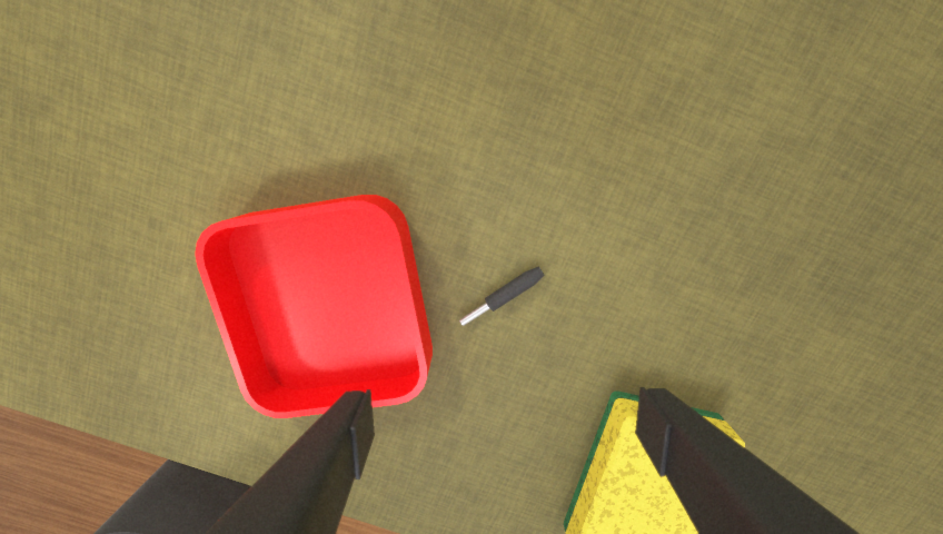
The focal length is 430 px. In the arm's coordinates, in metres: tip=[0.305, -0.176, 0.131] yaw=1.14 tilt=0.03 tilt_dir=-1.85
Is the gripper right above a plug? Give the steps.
Plug: pixel (506, 294)
Going straight down, the gripper lands at: (496, 306)
Gap right in the image ~ 0.006 m
Gap up in the image ~ 0.007 m
Image right, in the arm's axes = (cos(yaw), sin(yaw)) = (cos(1.14), sin(1.14)) = (0.418, 0.909)
Image up, in the arm's axes = (-sin(yaw), cos(yaw)) = (-0.909, 0.418)
Move = gap right * image right + gap up * image up = 0.006 * (0.418, 0.909) + 0.007 * (-0.909, 0.418) = (-0.004, 0.008) m
Goal = tip + move = (0.305, -0.176) + (-0.004, 0.008) = (0.301, -0.168) m
Length of the move = sqrt((-0.004)**2 + 0.008**2) = 0.009 m
Lined up (within 0.02 m)? 0.009 < 0.02, so yes
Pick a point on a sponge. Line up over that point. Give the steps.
Sponge: pixel (627, 480)
Going straight down, the gripper lands at: (496, 306)
Gap right in the image ~ 0.069 m
Gap up in the image ~ -0.090 m
Image right, in the arm's axes = (cos(yaw), sin(yaw)) = (cos(1.14), sin(1.14)) = (0.418, 0.909)
Image up, in the arm's axes = (-sin(yaw), cos(yaw)) = (-0.909, 0.418)
Move = gap right * image right + gap up * image up = 0.069 * (0.418, 0.909) + (-0.090) * (-0.909, 0.418) = (0.111, 0.025) m
Goal = tip + move = (0.305, -0.176) + (0.111, 0.025) = (0.416, -0.151) m
Length of the move = sqrt(0.111**2 + 0.025**2) = 0.114 m
Lined up to begin with (within 0.02 m)? 0.114 >= 0.02, so no
